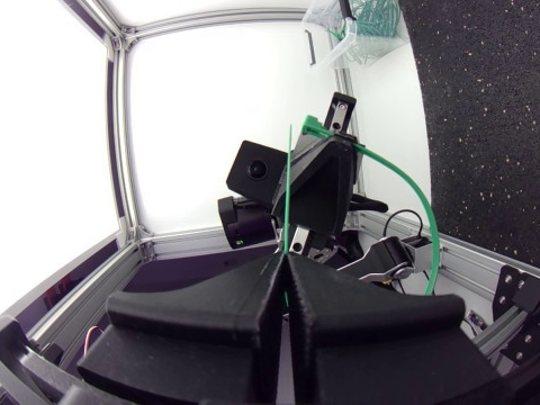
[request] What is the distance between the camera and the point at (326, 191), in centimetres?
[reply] 15.0
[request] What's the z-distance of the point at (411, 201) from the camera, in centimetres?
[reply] 56.4
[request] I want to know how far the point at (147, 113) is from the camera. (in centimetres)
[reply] 72.4
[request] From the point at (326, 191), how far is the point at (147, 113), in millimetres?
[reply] 770
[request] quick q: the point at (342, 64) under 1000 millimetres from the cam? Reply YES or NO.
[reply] YES
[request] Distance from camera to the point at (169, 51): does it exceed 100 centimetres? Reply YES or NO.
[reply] NO
